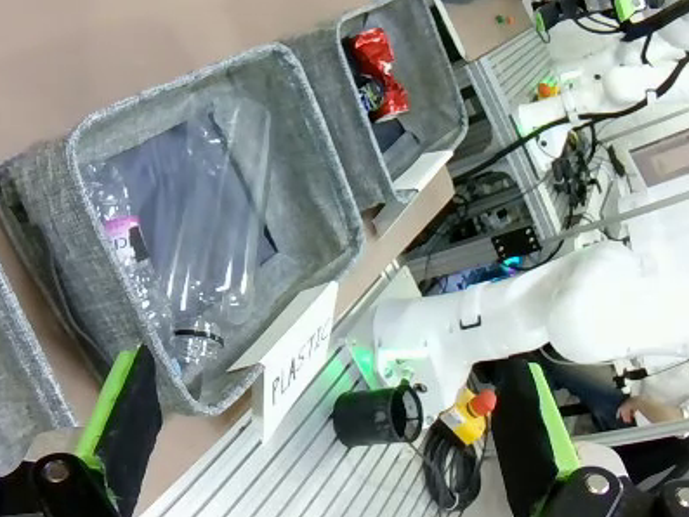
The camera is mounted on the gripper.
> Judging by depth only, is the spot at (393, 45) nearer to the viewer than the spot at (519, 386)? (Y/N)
N.
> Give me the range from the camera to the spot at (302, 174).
About 61.2 centimeters.
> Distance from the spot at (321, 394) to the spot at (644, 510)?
About 66.6 centimeters.
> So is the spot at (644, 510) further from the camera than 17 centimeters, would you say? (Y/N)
N.
